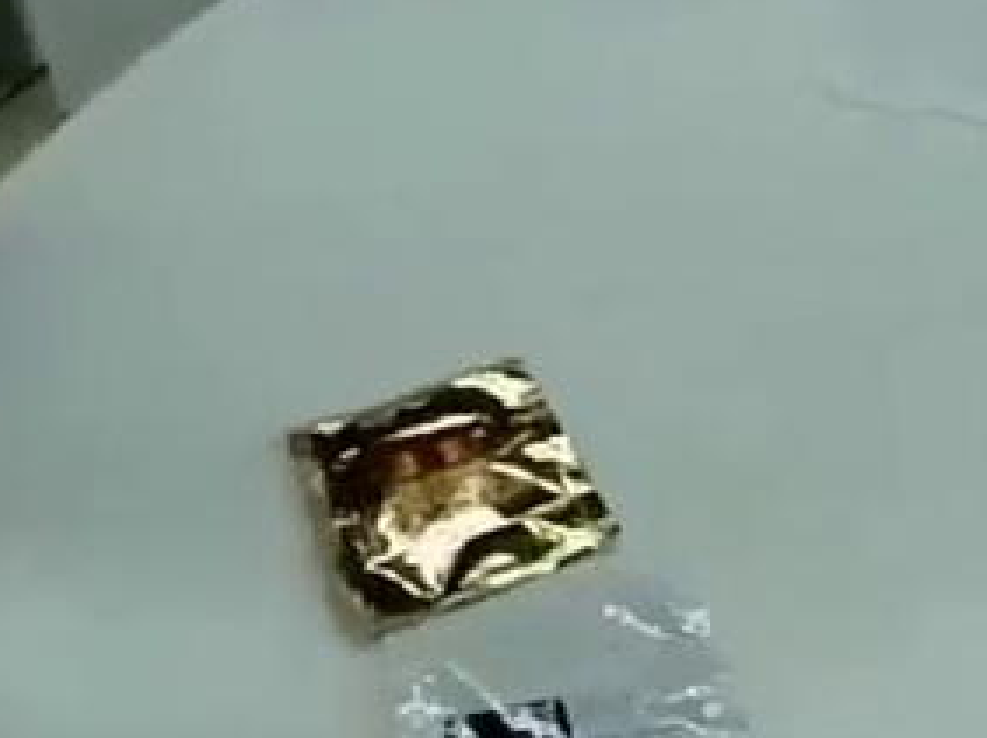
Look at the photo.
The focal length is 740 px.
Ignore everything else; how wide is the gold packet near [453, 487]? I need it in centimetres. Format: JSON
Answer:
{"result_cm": 6.0}
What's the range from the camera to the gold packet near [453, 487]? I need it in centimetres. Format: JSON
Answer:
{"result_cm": 16.9}
